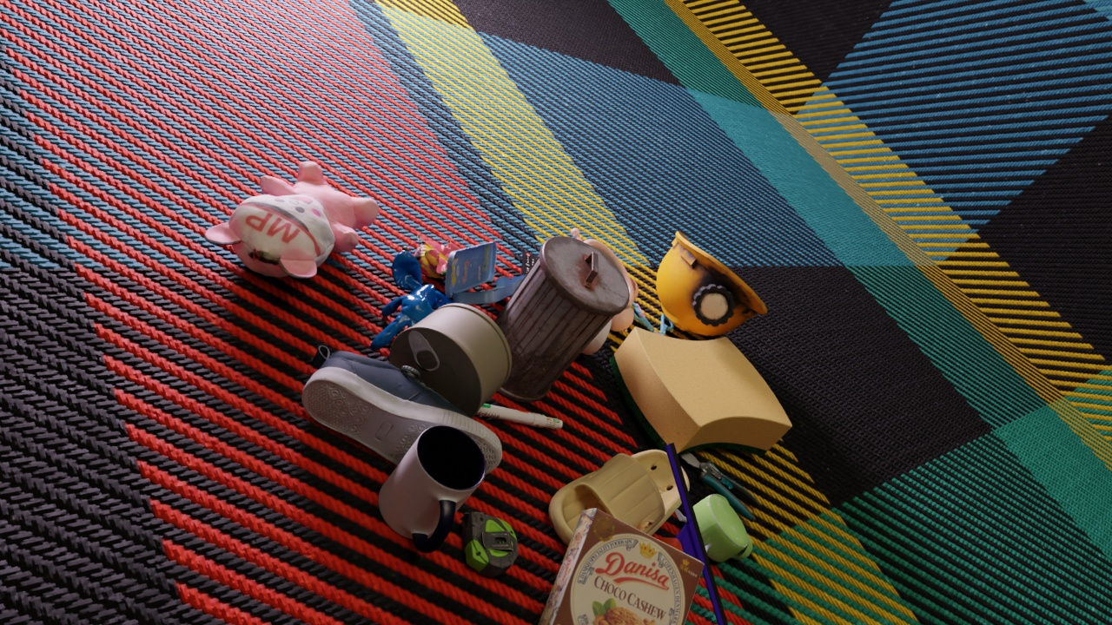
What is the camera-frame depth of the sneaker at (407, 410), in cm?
89.3
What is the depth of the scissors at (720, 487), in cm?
116.9
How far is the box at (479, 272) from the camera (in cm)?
111.4
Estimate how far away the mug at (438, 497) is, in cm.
81.8
